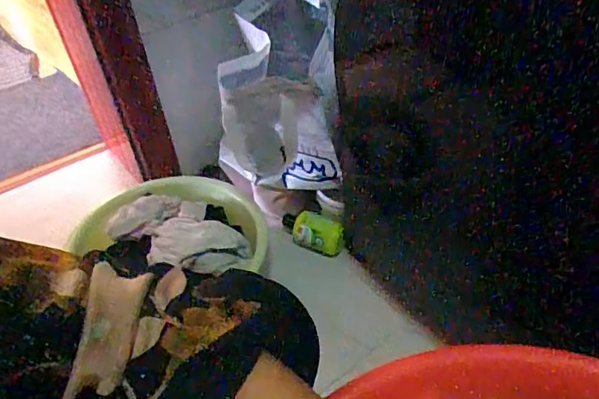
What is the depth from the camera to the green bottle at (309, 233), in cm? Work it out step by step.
Edges: (282, 221), (344, 242)
True size across the line of sight ~ 14.0 cm
Apparent size = sqrt((344 - 282)**2 + (242 - 221)**2) = 65 px
Focal length ~ 500 px
Depth = focal length * true size / apparent size = 500 * 14.0 / 65 = 107.7 cm
